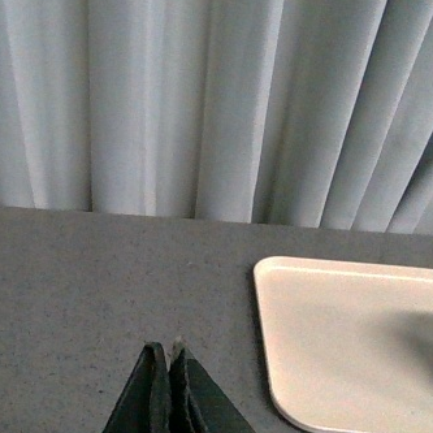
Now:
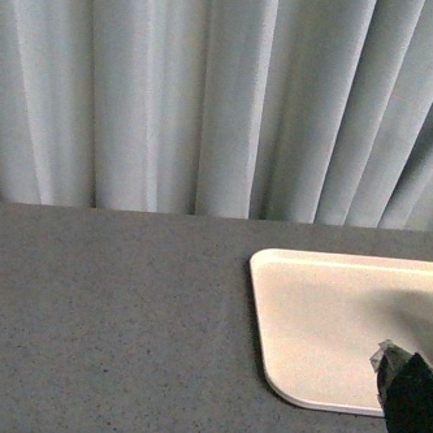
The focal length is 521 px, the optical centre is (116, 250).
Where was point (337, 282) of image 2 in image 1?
[345, 292]
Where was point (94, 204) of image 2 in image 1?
[90, 207]
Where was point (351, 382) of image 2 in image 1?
[364, 409]
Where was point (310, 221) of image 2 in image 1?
[315, 225]
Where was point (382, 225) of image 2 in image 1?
[391, 229]
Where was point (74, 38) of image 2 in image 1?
[68, 34]
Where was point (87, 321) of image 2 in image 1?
[82, 337]
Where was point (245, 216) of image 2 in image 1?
[247, 220]
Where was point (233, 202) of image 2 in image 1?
[235, 205]
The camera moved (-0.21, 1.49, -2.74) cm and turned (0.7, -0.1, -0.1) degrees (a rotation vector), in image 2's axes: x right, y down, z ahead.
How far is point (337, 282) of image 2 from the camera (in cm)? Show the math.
In image 1: (345, 292)
Lens distortion: small
Without the rotation = (345, 292) rotated by (-0.7, 0.1, 0.1) degrees = (346, 299)
Parallax in y = 299 − 282 = 17 px
Pixels from centre = 299 − 250 = 49 px
Depth = (focal length × move down − pixels from centre × move ahead) ÷ parallax = (521 × 1.49 − 49 × (-2.74)) ÷ 17 = (776.29 − (-134.26)) ÷ 17 = 910.55 ÷ 17 = 53.6 cm
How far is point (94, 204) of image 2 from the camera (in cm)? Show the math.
In image 1: (90, 207)
Lens distortion: small
Without the rotation = (90, 207) rotated by (-0.7, 0.1, 0.1) degrees = (91, 213)
Parallax in y = 213 − 204 = 9 px, too small to triangulate
Depth by eye ≈ 71.2 cm
